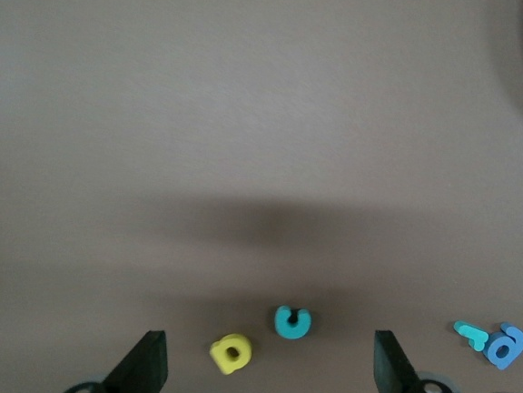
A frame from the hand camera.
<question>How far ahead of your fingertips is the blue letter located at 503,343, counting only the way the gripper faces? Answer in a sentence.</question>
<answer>In the pointing direction, the distance still to close between the jaws and the blue letter located at 503,343 is 9.9 centimeters.</answer>
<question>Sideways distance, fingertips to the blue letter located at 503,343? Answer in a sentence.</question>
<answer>In the left-right direction, the blue letter located at 503,343 is displaced from the claw by 17.1 centimeters to the right.</answer>
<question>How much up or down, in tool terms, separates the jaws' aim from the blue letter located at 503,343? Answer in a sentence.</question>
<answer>In the wrist camera image, the vertical offset of the blue letter located at 503,343 from the gripper's pointing line is 5.2 centimeters down.</answer>
